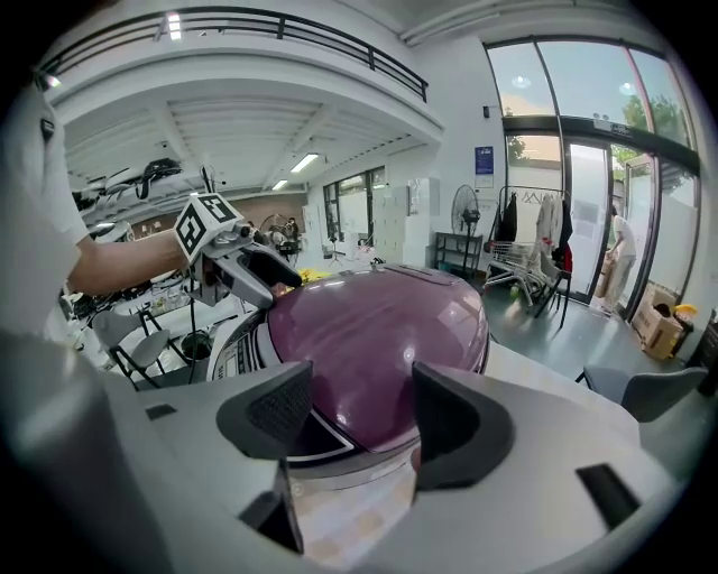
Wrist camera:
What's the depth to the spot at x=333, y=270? Around 4.247 metres.
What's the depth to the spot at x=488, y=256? Around 2.402 metres.
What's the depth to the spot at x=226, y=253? Around 0.200 metres.
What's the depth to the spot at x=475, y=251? Around 2.531 metres.
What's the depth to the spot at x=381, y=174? Around 3.801 metres.
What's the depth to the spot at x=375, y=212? Around 3.557 metres.
